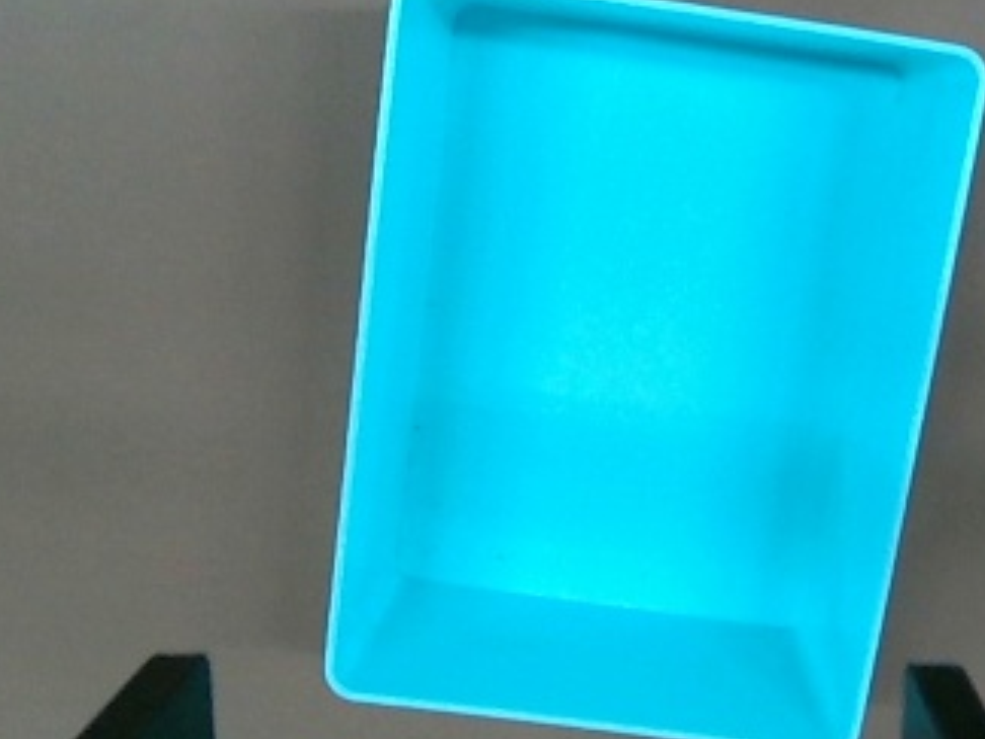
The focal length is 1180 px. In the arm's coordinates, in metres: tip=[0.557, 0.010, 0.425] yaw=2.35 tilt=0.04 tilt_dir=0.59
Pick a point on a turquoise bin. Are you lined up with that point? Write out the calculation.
Turquoise bin: pixel (670, 223)
Going straight down, the gripper lands at: (622, 247)
Offset right in the picture ~ 0.024 m
Offset up in the picture ~ 0.011 m
Picture right, in the arm's axes = (cos(yaw), sin(yaw)) = (cos(2.35), sin(2.35)) = (-0.703, 0.711)
Picture up, in the arm's axes = (-sin(yaw), cos(yaw)) = (-0.711, -0.703)
Move = offset right * picture right + offset up * picture up = 0.024 * (-0.703, 0.711) + 0.011 * (-0.711, -0.703) = (-0.025, 0.009) m
New position = tip + move = (0.557, 0.010) + (-0.025, 0.009) = (0.532, 0.019) m
Length of the move = sqrt((-0.025)**2 + 0.009**2) = 0.027 m
Lined up (within 0.02 m)? 0.027 >= 0.02, so no
